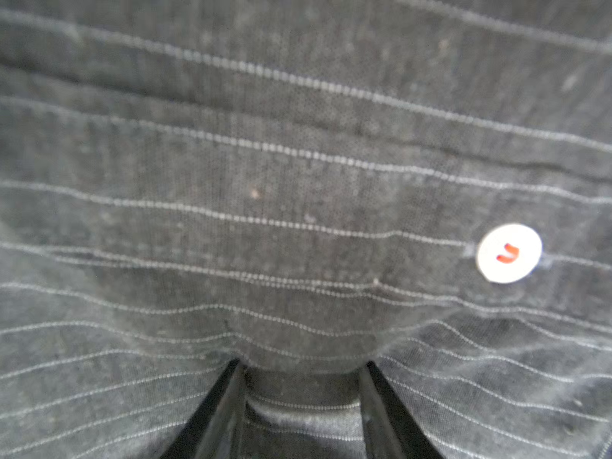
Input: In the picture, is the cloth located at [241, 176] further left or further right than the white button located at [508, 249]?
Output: Left
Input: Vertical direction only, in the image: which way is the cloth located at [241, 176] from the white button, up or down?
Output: Up
